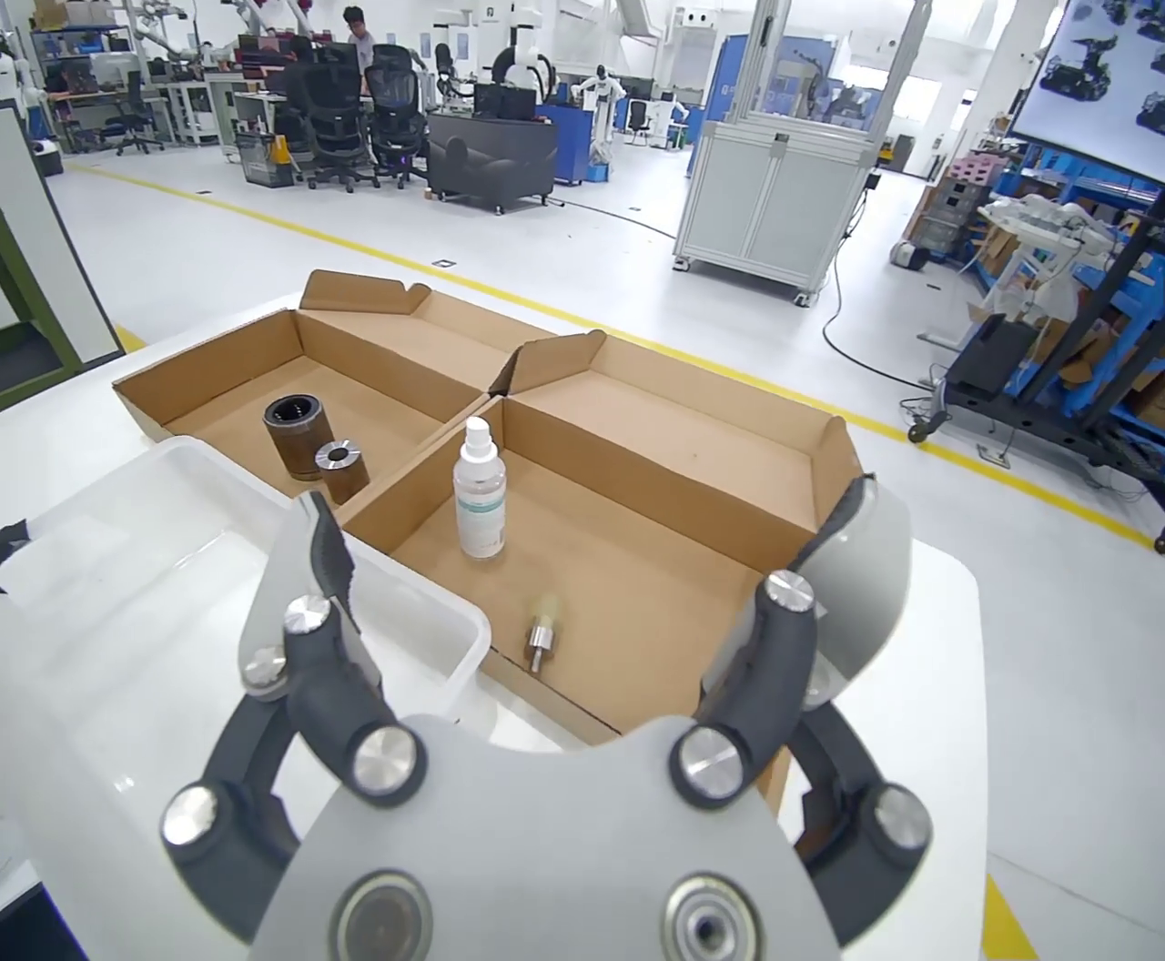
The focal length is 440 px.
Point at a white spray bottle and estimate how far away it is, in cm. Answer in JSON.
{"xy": [480, 501], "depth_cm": 33.0}
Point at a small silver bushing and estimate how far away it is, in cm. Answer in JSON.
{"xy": [343, 467], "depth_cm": 37.9}
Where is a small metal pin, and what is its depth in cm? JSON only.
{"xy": [539, 633], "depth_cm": 32.1}
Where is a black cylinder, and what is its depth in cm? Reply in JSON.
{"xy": [293, 436], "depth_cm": 39.1}
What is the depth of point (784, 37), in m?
2.005
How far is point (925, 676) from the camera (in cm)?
34.2
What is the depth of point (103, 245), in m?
2.391
